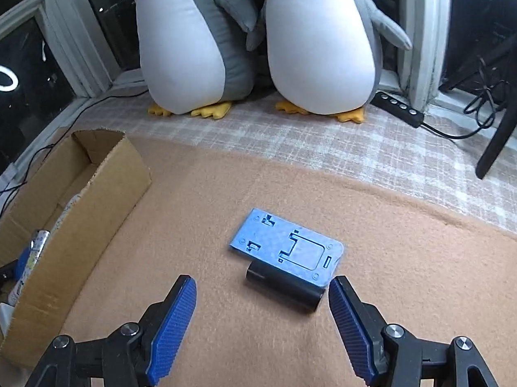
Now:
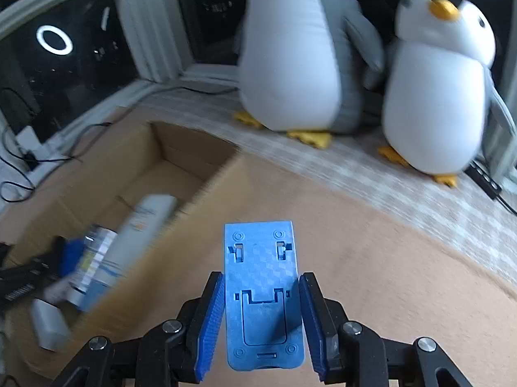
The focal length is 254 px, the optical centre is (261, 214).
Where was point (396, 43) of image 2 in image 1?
[265, 0]
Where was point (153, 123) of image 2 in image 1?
[74, 132]
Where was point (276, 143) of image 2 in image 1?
[181, 125]
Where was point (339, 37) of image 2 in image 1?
[211, 12]
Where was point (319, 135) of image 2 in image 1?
[218, 106]
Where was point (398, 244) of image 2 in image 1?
[290, 187]
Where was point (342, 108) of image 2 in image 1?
[229, 75]
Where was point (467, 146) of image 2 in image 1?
[360, 76]
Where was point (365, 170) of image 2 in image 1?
[261, 127]
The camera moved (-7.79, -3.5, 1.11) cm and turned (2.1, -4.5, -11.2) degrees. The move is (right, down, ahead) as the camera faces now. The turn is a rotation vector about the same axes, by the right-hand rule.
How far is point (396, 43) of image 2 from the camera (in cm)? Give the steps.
In image 1: (265, 0)
Lens distortion: too large to triangulate
Estimated depth ≈ 19.3 cm
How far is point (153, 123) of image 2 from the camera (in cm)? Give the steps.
In image 1: (74, 132)
Lens distortion: too large to triangulate
Estimated depth ≈ 27.9 cm
